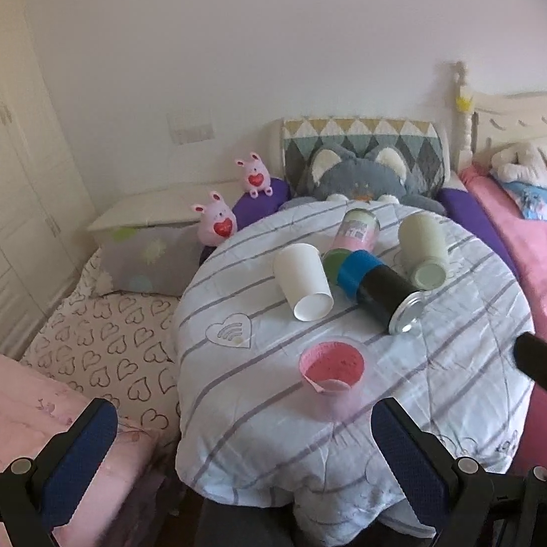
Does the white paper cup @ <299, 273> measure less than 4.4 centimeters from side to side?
no
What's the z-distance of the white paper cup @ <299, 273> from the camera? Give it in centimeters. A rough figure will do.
approx. 38 centimeters
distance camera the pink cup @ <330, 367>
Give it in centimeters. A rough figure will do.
approx. 29 centimeters
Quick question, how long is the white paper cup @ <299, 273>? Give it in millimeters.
approx. 105 millimeters
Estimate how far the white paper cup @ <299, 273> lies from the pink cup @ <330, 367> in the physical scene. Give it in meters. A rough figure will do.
approx. 0.14 meters
